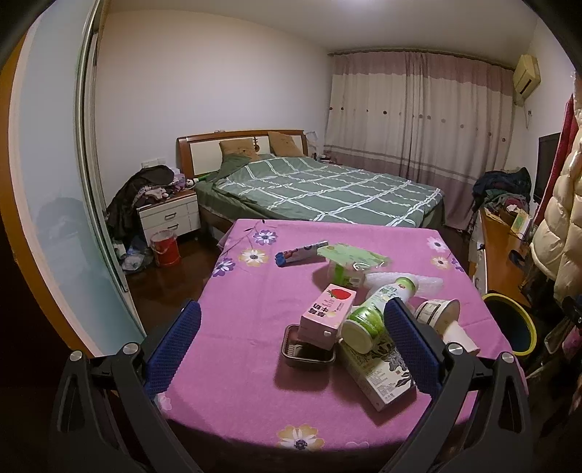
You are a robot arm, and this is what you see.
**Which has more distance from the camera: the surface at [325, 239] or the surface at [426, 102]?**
surface at [426, 102]

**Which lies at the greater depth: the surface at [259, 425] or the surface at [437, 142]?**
surface at [437, 142]

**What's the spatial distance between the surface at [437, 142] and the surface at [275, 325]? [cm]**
331

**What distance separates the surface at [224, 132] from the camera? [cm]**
235

